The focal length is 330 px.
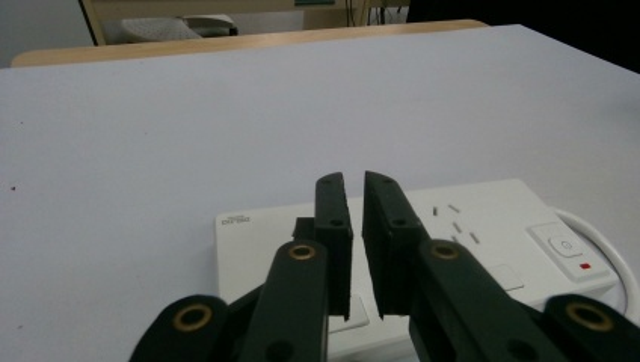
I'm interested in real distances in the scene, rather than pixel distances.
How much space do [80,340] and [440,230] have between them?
0.189 meters

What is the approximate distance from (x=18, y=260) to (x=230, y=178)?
4.86 inches

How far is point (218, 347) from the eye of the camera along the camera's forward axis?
5.3cm

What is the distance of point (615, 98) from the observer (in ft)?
1.411

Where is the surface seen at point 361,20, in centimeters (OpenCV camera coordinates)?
(21.3, -83.5, 169.2)

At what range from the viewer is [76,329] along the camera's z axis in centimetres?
15.2

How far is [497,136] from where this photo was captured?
1.069 feet

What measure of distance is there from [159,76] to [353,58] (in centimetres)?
23.6

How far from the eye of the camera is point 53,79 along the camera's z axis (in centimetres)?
31.2

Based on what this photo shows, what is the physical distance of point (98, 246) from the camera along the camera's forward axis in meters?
0.185

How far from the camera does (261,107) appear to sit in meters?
0.315

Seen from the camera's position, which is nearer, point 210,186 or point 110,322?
point 110,322

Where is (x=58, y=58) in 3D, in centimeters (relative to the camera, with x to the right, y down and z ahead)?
(-30.5, -14.4, 37.8)

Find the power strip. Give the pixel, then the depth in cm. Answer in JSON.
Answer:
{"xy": [489, 220], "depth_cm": 20.0}

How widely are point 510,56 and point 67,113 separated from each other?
57.8 centimetres

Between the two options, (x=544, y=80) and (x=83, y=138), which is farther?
(x=544, y=80)

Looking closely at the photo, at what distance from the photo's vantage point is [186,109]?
0.297m

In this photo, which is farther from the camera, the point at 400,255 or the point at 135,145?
the point at 135,145
